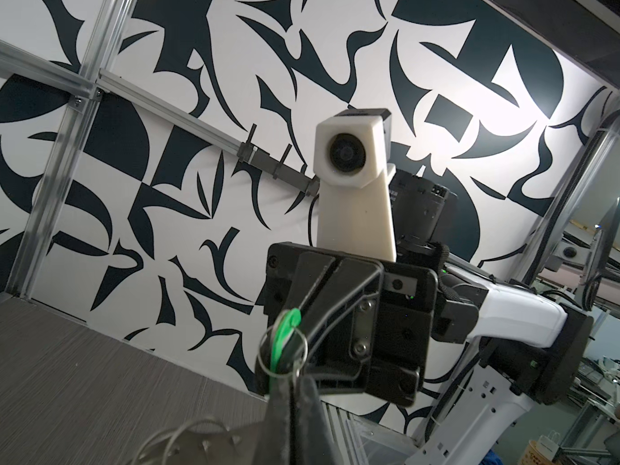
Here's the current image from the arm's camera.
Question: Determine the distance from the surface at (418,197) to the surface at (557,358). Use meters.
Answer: ~0.321 m

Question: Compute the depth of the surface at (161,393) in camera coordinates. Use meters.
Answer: ~0.548 m

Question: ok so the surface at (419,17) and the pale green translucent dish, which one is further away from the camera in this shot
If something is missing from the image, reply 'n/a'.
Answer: n/a

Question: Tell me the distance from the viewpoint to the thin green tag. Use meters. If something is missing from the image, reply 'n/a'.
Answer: ~0.114 m

